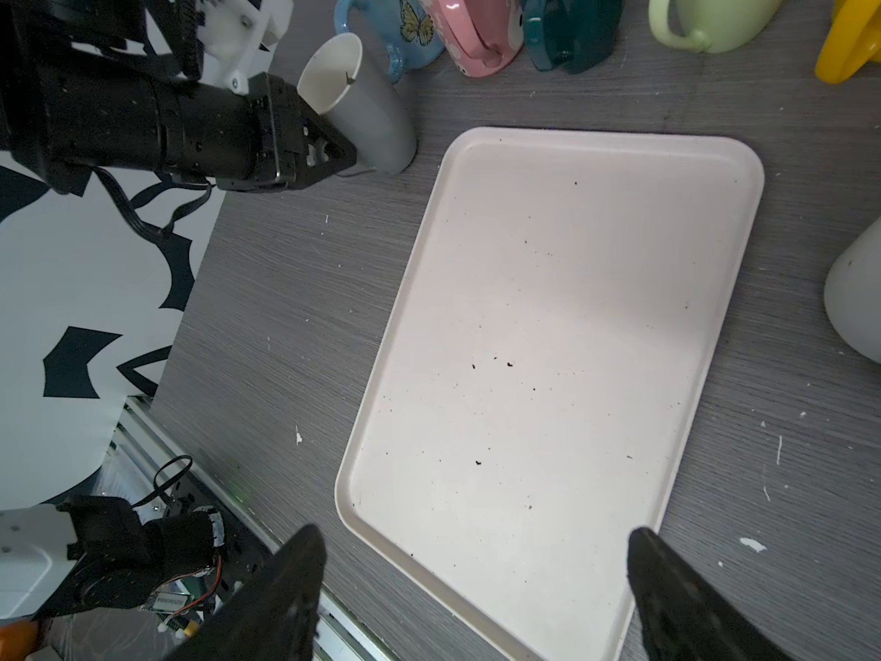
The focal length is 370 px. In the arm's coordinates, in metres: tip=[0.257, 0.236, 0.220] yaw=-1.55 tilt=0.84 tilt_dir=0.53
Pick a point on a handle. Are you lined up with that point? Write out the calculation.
Handle: at (852, 44)
Where the gripper would land if it went straight down: (605, 471)
Gap right in the picture: about 0.157 m
Gap up in the picture: about 0.217 m
Picture right, in the arm's axes = (cos(yaw), sin(yaw)) = (cos(-1.55), sin(-1.55)) = (0.021, -1.000)
Picture up, in the arm's axes = (-sin(yaw), cos(yaw)) = (1.000, 0.021)
Move = gap right * picture right + gap up * picture up = 0.157 * (0.021, -1.000) + 0.217 * (1.000, 0.021) = (0.220, -0.152) m
New position = tip + move = (0.257, 0.236) + (0.220, -0.152) = (0.477, 0.084) m
Length of the move = sqrt(0.220^2 + (-0.152)^2) = 0.267 m
Lined up (within 0.02 m)? 0.267 >= 0.02, so no
